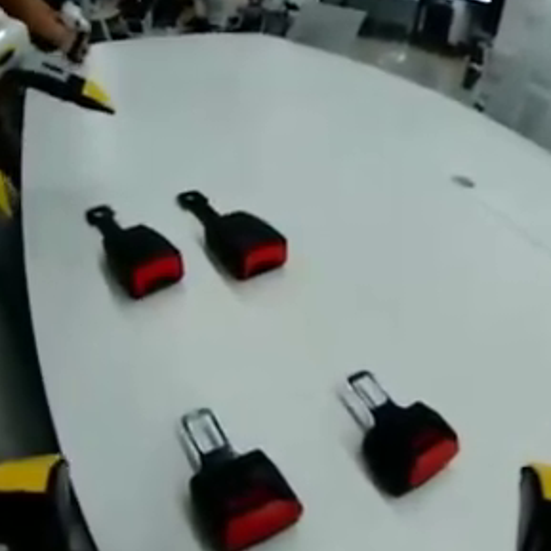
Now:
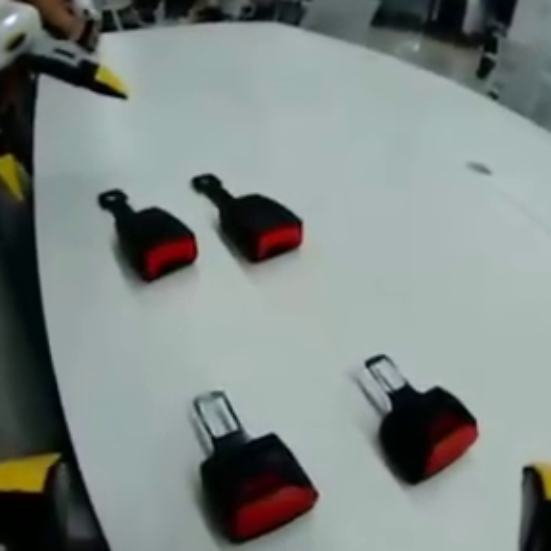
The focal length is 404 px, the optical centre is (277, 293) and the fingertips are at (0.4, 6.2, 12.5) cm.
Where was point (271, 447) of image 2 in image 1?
[257, 462]
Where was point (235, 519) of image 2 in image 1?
[225, 532]
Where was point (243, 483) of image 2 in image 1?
[231, 497]
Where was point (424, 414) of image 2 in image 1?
[406, 429]
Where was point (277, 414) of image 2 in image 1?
[263, 430]
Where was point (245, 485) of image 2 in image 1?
[233, 499]
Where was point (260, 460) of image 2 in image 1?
[247, 475]
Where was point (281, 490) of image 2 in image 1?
[267, 504]
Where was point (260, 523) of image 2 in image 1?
[248, 535]
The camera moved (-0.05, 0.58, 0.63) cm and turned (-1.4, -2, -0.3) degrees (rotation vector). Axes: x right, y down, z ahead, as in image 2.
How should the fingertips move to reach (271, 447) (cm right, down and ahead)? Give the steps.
Same point in image 1: (257, 462)
Lens distortion: small
Corrected for the turn = (257, 462) rotated by (1.4, 2, 0.3) degrees = (270, 450)
Shift in y = 450 − 447 = 3 px, too small to triangulate
Estimated depth ≈ 19.8 cm
Right of the camera ≈ -0.3 cm
Down from the camera ≈ 7.9 cm
Offset = (right, down, depth) − fingertips = (-0.3, 7.9, 19.8) − (0.4, 6.2, 12.5) = (-0.7, 1.7, 7.3) cm
Between the fingers? no
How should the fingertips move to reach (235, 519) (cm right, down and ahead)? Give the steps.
Same point in image 1: (225, 532)
Lens distortion: too large to triangulate
Estimated depth ≈ 17.1 cm
Right of the camera ≈ -2.0 cm
Down from the camera ≈ 10.8 cm
Offset = (right, down, depth) − fingertips = (-2.0, 10.8, 17.1) − (0.4, 6.2, 12.5) = (-2.4, 4.6, 4.6) cm
Between the fingers? no
